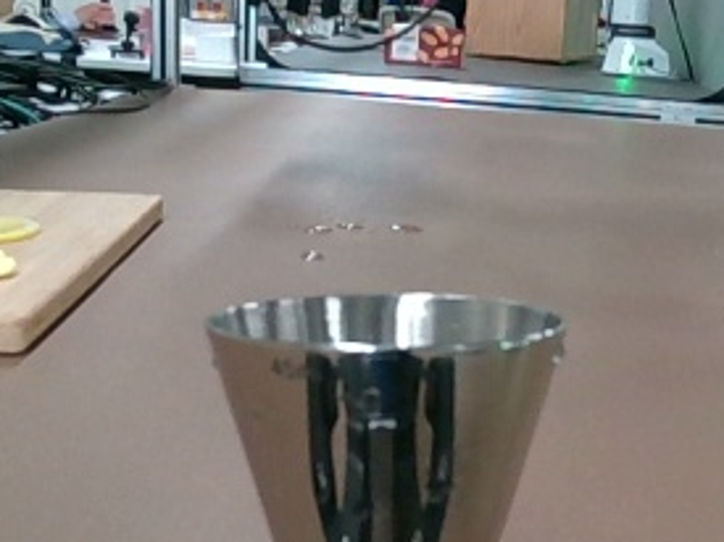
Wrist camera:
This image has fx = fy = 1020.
Compute the depth of the cup seen at (385, 440) in camera coordinates.
A) 2.3 in B) 7.9 in C) 4.3 in D) 14.5 in
C) 4.3 in

From where the camera stands, is pixel (620, 232) or pixel (109, 172) closer?
A) pixel (109, 172) B) pixel (620, 232)
B) pixel (620, 232)

Between pixel (620, 232) and the cup seen at (385, 440), how far is it?
A) 19.1 in B) 54.0 in C) 90.9 in D) 32.1 in
D) 32.1 in

depth from camera for pixel (46, 122)
A) 53.4 in B) 29.9 in C) 16.8 in D) 9.4 in
A) 53.4 in

Guess how far pixel (514, 474) is from the lens.
A) 9.5 in B) 4.7 in
B) 4.7 in

pixel (677, 224) or pixel (25, 151) nearer to camera
A) pixel (25, 151) B) pixel (677, 224)
B) pixel (677, 224)

Please tell me the depth of pixel (98, 159) as seen from the camera.
A) 43.7 in B) 75.2 in C) 14.8 in D) 25.4 in
A) 43.7 in

